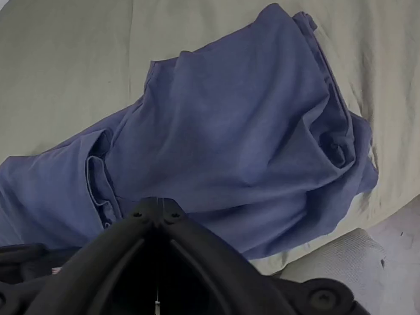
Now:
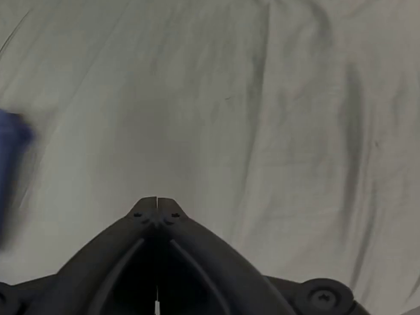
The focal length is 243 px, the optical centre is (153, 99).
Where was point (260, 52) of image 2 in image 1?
[129, 34]
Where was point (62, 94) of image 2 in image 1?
[19, 131]
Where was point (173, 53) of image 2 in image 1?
[74, 67]
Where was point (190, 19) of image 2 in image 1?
[83, 35]
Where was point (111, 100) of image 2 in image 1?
[44, 120]
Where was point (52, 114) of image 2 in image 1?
[15, 147]
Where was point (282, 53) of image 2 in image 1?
[145, 25]
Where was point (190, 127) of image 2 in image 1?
[89, 114]
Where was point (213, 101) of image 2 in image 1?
[100, 88]
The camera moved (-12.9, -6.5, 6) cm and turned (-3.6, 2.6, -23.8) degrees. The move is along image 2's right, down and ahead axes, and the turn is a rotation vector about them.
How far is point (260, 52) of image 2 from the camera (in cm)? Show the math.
Same point in image 1: (129, 34)
Lens distortion: too large to triangulate
Depth ≈ 26.2 cm
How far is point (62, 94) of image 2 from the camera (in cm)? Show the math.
Same point in image 1: (19, 131)
Lens distortion: too large to triangulate
Depth ≈ 31.3 cm
